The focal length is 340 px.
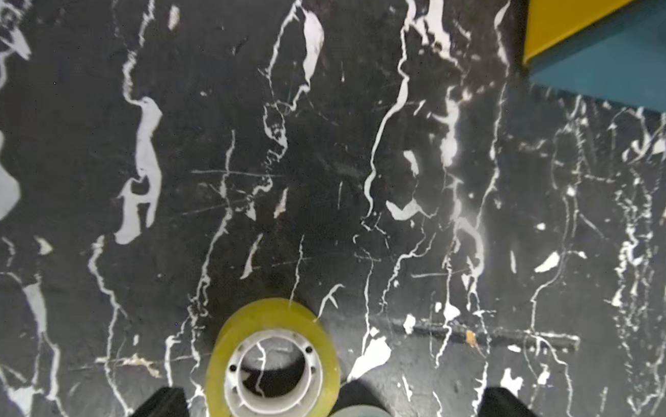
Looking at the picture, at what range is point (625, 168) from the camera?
17.7cm

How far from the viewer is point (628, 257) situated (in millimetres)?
178

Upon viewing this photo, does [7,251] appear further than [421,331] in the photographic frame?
No

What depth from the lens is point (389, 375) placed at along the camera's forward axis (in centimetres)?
15.1

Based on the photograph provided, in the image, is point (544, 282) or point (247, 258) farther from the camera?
point (544, 282)

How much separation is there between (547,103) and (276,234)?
14.4cm

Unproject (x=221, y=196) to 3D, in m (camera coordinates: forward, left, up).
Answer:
(0.136, 0.044, 0.004)

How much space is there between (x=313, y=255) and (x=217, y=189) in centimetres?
4.6

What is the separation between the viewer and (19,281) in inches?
4.79

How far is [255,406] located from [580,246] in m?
0.169

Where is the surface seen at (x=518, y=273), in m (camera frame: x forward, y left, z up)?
(0.164, -0.090, -0.029)

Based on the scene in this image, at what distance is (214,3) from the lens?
0.135 meters

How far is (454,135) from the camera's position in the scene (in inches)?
6.18

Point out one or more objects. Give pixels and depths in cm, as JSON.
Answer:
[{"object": "yellow-green tape roll", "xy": [271, 317], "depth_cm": 12.4}]

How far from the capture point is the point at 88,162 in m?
0.126

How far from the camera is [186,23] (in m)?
0.133

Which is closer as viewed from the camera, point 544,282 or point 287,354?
point 287,354
